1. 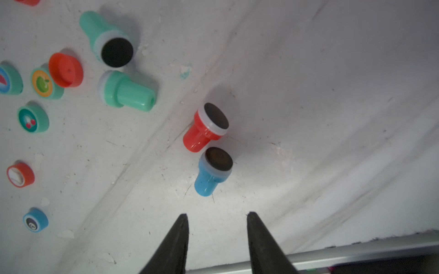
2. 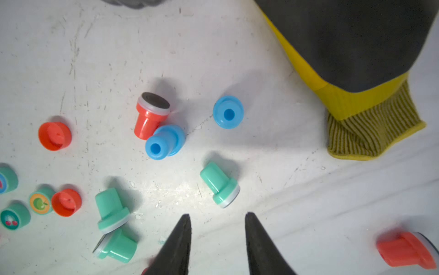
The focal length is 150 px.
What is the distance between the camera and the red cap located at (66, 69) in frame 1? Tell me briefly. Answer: 13.8 cm or so.
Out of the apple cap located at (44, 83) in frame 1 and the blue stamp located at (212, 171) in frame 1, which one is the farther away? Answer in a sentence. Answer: The apple cap, it's more distant.
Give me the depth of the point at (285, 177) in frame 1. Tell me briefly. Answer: 13.0 cm.
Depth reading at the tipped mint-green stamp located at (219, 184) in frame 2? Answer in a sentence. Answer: Its depth is about 13.6 cm.
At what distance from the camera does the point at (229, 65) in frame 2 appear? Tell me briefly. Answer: 13.6 cm, roughly.
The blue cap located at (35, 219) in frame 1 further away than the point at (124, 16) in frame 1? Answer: yep
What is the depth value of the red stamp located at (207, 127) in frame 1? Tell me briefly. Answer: 10.4 cm, roughly.
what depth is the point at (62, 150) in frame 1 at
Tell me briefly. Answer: 16.3 cm from the camera.
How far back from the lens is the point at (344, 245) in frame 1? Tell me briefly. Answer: Roughly 13.5 cm from the viewpoint.
